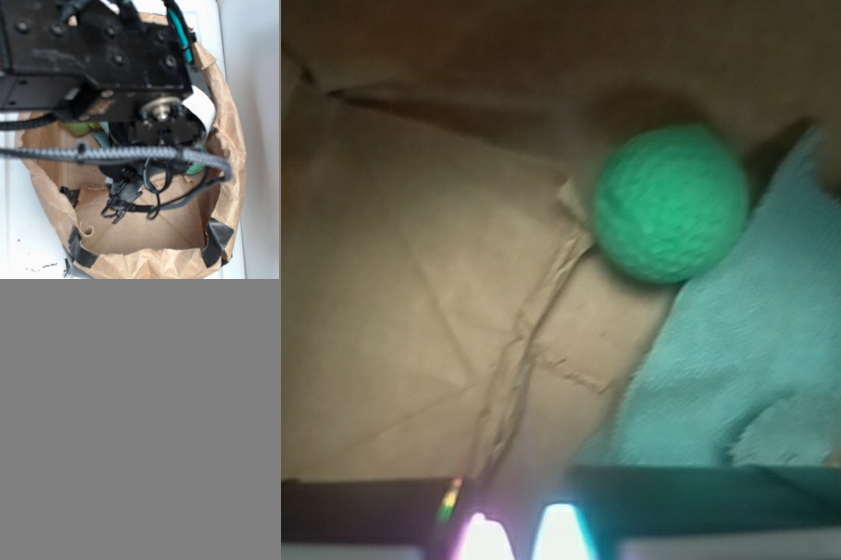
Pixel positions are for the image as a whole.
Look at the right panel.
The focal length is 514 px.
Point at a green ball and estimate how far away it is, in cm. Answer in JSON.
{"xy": [670, 203], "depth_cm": 12.0}
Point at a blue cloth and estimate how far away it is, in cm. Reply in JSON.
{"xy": [812, 349], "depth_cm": 14.0}
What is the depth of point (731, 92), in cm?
12.7
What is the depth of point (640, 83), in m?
0.14
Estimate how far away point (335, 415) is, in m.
0.17
